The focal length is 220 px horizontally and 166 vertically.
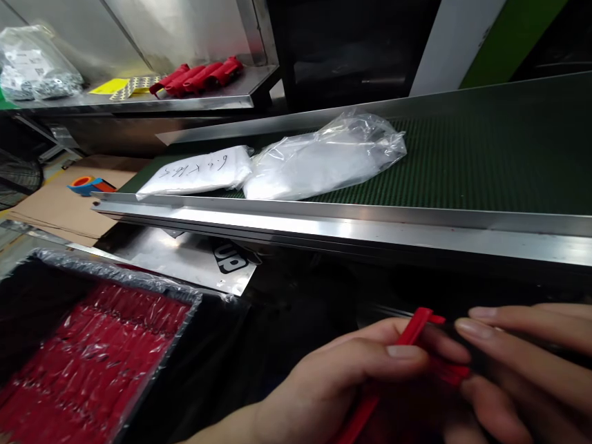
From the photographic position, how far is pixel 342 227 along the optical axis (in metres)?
0.293

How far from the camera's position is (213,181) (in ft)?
1.340

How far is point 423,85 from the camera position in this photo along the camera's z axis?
1.452ft

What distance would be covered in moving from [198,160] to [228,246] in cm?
30.4

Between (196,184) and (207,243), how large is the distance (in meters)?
0.308

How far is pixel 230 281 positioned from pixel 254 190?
34.8 centimetres

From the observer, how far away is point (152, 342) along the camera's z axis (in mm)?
493

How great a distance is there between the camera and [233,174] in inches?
16.15

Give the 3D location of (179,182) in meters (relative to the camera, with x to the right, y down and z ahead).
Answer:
(-0.228, -0.103, 0.422)

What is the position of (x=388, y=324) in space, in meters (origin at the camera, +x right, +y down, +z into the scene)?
(0.061, 0.090, 0.145)

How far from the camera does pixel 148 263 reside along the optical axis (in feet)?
2.070

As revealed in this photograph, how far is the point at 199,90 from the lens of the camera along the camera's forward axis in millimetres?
405

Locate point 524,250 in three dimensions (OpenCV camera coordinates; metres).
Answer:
(0.215, 0.036, 0.219)

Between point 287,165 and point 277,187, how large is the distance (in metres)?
0.065

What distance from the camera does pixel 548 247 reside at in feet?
0.711

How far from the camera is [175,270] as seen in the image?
0.599 m

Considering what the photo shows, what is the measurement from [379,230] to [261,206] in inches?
6.96
